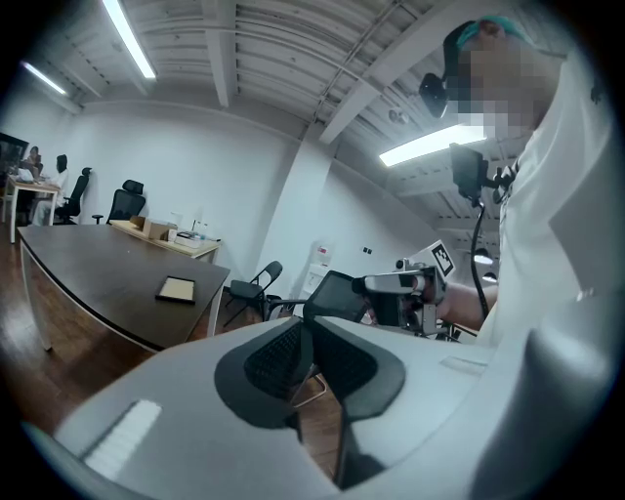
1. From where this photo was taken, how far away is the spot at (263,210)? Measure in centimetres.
179.2 centimetres
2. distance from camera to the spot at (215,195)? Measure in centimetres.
157.8 centimetres
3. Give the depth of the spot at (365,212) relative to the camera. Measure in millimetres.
2286 millimetres
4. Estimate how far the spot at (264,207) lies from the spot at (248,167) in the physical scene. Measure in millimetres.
563 millimetres
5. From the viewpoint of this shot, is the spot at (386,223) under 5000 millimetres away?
yes
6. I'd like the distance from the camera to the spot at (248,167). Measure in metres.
1.657 metres
